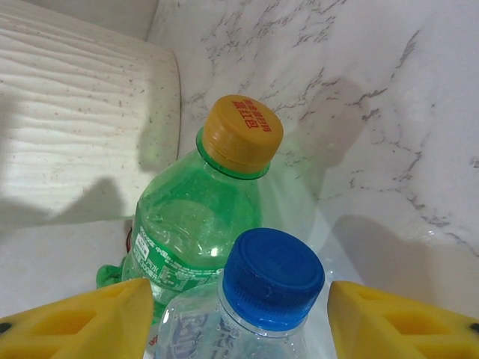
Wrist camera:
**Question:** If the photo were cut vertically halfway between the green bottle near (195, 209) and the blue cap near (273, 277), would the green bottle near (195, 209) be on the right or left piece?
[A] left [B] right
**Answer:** [A] left

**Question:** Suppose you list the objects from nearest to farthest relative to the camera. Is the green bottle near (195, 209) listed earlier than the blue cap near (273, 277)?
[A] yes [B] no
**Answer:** [B] no

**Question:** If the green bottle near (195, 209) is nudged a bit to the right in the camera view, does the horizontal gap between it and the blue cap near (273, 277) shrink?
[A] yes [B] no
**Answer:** [A] yes

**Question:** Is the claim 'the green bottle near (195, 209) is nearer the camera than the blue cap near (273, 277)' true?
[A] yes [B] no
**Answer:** [B] no

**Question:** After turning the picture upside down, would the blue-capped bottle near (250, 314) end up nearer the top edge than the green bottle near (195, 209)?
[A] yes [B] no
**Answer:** [A] yes

